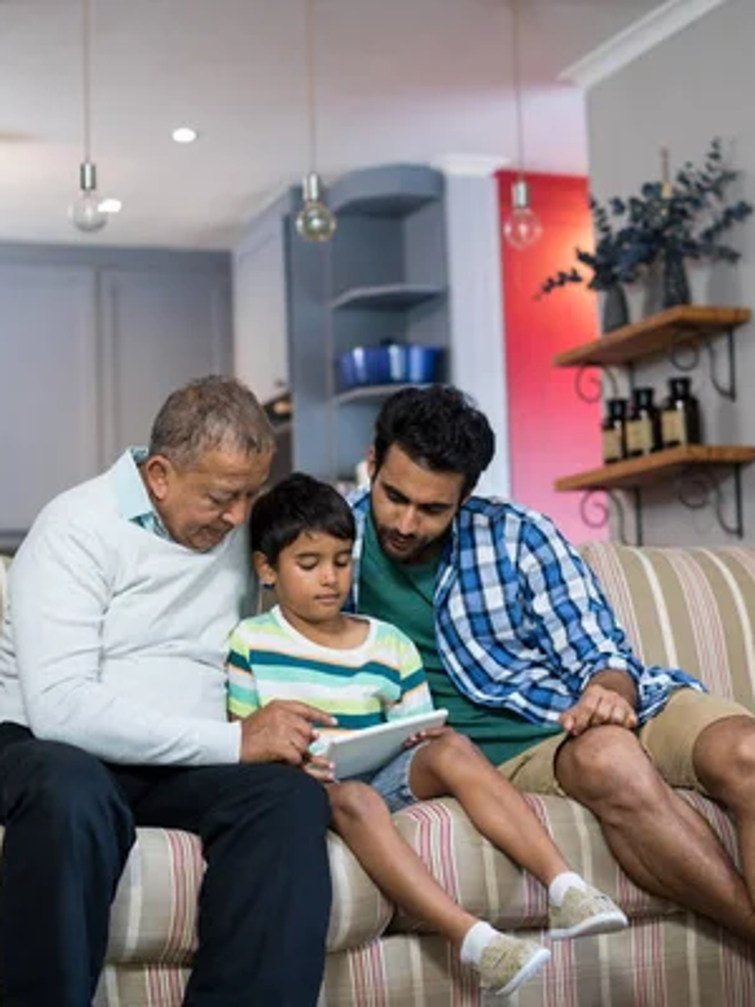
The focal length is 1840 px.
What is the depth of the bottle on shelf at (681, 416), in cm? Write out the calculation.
Edges: (679, 376), (683, 445)
Real size ≈ 19.9 cm
Apparent size = √((683 - 679)² + (445 - 376)²) = 69 px
Distance from the camera = focal length · real size / apparent size = 1840 · 19.9 / 69 = 530.7 cm
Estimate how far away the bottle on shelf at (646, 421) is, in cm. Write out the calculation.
Edges: (640, 387), (645, 454)
Real size ≈ 19.8 cm
Apparent size = √((645 - 640)² + (454 - 387)²) = 67 px
Distance from the camera = focal length · real size / apparent size = 1840 · 19.8 / 67 = 543.8 cm
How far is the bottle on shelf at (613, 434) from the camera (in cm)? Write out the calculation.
Edges: (615, 397), (613, 462)
Real size ≈ 19.5 cm
Apparent size = √((615 - 613)² + (462 - 397)²) = 65 px
Distance from the camera = focal length · real size / apparent size = 1840 · 19.5 / 65 = 552.0 cm
